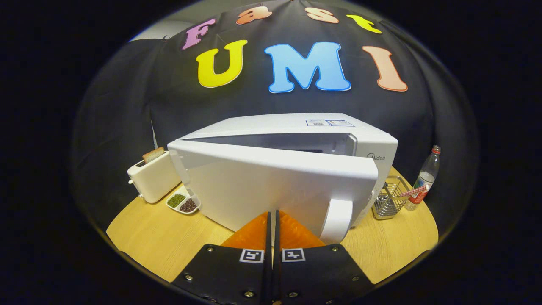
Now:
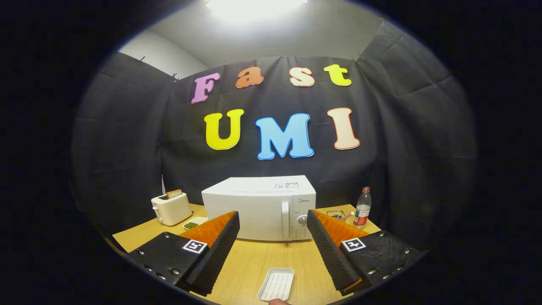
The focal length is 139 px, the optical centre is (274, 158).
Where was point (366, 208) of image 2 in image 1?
[430, 179]
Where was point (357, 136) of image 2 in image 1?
[403, 79]
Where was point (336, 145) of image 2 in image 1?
[379, 83]
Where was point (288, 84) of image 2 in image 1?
[306, 18]
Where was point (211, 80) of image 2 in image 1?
[205, 26]
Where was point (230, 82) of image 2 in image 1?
[229, 22]
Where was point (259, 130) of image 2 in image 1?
[270, 58]
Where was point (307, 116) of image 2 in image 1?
[337, 45]
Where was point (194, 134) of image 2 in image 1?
[185, 77]
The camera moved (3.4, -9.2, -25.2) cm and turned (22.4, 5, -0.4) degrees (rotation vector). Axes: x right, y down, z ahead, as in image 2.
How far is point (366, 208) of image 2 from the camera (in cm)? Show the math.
Match in image 1: (430, 179)
Lens distortion: too large to triangulate
Depth by eye ~ 40.8 cm
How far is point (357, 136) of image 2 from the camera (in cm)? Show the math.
Match in image 1: (403, 79)
Lens distortion: too large to triangulate
Depth by eye ~ 72.0 cm
